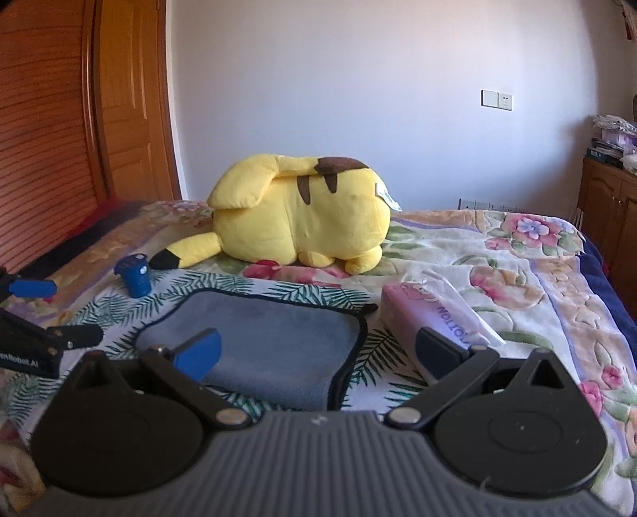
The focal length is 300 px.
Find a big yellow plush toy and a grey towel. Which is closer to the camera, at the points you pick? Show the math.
Big yellow plush toy: at (279, 208), depth: about 56.3 cm
Grey towel: at (290, 354), depth: about 33.8 cm
Depths: 33.8 < 56.3
Closer to the camera: grey towel
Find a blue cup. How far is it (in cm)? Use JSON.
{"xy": [131, 268], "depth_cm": 44.0}
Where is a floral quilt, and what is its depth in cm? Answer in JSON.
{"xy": [514, 266], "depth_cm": 53.5}
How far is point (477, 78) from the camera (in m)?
1.073
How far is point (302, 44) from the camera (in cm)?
122.0
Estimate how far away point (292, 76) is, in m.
1.318
